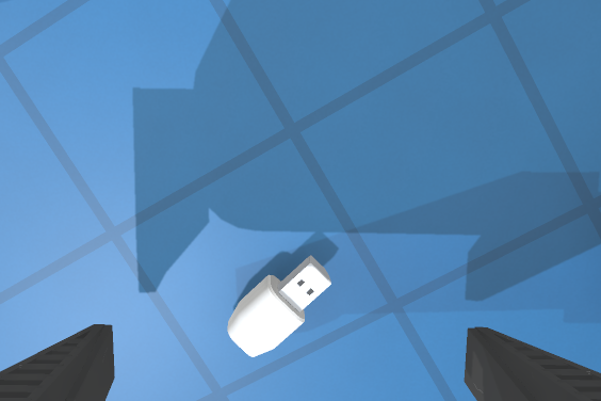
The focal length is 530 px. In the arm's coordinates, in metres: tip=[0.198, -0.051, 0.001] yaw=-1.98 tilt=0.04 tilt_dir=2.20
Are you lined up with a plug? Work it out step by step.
Plug: pixel (276, 307)
Where the gripper would land: (285, 334)
Error right in the picture ≈ -0.003 m
Error up in the picture ≈ 0.009 m
Picture right, in the arm's axes = (cos(yaw), sin(yaw)) = (cos(-1.98), sin(-1.98)) = (-0.398, -0.917)
Picture up, in the arm's axes = (-sin(yaw), cos(yaw)) = (0.917, -0.398)
Move = error right × picture right + error up × picture up = -0.003 × (-0.398, -0.917) + 0.009 × (0.917, -0.398) = (0.009, -0.001) m
Target = tip + move = (0.198, -0.051) + (0.009, -0.001) = (0.207, -0.052) m
Length of the move = √(0.009² + (-0.001)²) = 0.009 m
Lined up (within 0.02 m)? 0.009 < 0.02, so yes
